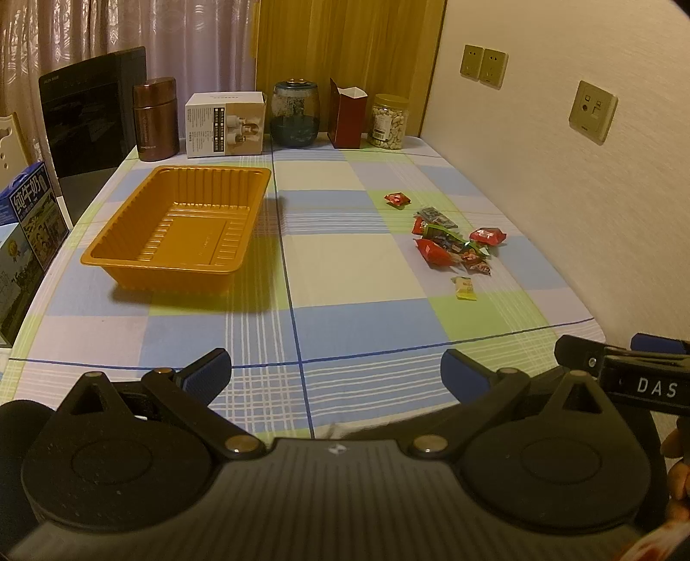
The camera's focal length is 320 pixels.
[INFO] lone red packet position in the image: (398, 200)
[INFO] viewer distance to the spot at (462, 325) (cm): 38
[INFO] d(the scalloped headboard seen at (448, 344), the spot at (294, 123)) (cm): no scalloped headboard in view
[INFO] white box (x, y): (224, 125)
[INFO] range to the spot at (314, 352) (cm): 33
